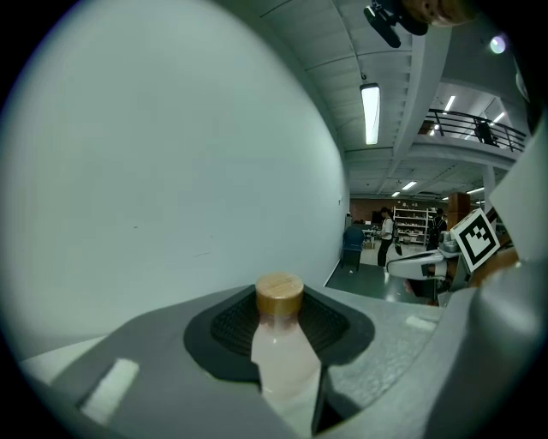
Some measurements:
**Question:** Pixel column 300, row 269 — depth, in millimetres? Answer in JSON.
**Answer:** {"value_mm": 865}

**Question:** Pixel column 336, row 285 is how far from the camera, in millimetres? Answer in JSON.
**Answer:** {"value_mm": 1623}

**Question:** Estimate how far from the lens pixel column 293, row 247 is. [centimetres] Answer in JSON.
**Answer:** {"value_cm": 74.8}

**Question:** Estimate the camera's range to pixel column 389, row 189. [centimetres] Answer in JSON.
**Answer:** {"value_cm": 364.9}

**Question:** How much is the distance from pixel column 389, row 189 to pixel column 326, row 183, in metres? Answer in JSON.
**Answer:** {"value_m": 4.296}

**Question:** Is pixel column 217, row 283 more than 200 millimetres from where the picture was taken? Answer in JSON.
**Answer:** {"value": true}

